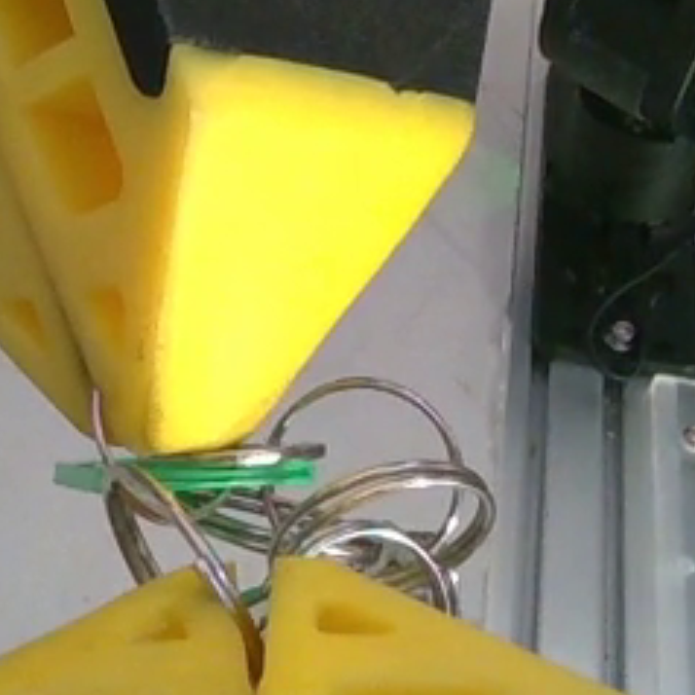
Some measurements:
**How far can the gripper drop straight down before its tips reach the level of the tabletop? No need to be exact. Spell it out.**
Twelve inches

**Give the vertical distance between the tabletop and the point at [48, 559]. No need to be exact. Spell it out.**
Zero inches

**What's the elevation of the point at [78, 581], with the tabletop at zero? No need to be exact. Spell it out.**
Zero inches

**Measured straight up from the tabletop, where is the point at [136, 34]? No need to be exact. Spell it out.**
Thirteen inches

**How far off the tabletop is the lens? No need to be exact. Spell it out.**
Fifteen inches

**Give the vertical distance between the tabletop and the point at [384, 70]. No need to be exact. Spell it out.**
Thirteen inches

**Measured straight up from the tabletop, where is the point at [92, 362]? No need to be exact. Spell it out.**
Twelve inches

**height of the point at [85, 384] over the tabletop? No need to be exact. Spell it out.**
Twelve inches

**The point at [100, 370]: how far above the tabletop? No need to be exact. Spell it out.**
Twelve inches

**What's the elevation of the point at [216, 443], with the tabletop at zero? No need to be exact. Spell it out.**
Twelve inches

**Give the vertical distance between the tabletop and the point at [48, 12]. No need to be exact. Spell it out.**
Thirteen inches

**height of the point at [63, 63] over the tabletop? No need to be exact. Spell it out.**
Thirteen inches

